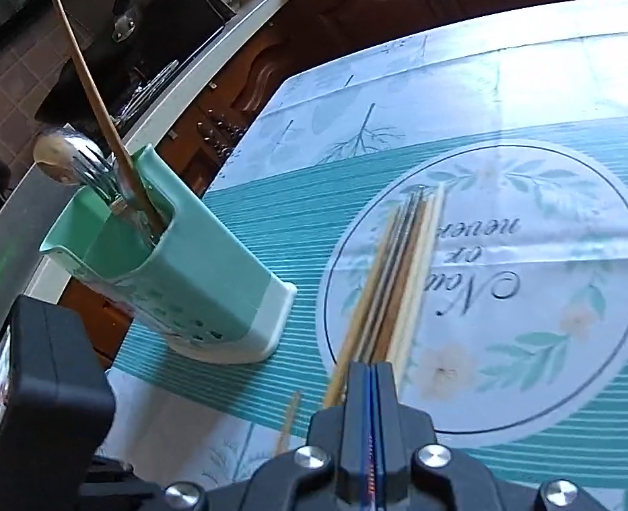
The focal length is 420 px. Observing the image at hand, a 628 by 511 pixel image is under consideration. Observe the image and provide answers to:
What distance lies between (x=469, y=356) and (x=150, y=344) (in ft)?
0.879

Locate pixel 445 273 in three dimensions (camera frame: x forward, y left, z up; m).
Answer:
(0.207, -0.068, -0.009)

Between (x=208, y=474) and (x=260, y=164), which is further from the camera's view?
(x=260, y=164)

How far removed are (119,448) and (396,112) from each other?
0.358 meters

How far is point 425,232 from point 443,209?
0.062ft

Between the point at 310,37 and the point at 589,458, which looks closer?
the point at 589,458

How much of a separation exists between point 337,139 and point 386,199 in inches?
4.41

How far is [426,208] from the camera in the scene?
24.2 cm

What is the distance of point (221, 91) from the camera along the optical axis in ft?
2.142

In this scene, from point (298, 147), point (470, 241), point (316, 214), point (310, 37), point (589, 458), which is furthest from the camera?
point (310, 37)

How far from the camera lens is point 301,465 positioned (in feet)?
0.237

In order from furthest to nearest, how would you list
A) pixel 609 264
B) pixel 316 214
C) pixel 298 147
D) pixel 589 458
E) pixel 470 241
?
pixel 298 147 → pixel 316 214 → pixel 470 241 → pixel 609 264 → pixel 589 458

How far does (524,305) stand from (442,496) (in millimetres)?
128

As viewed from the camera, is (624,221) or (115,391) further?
(115,391)

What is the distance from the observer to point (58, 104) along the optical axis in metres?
0.640

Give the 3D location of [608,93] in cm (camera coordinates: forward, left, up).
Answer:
(21.0, -19.4, 11.3)

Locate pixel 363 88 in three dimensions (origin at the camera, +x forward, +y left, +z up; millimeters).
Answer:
(394, -47, 170)

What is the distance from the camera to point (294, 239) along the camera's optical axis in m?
0.300

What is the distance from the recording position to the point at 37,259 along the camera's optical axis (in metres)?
0.447

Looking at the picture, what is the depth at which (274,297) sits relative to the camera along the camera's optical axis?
0.821ft

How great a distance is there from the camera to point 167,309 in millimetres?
218

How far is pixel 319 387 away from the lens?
209 millimetres

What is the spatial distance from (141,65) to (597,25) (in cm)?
78.7
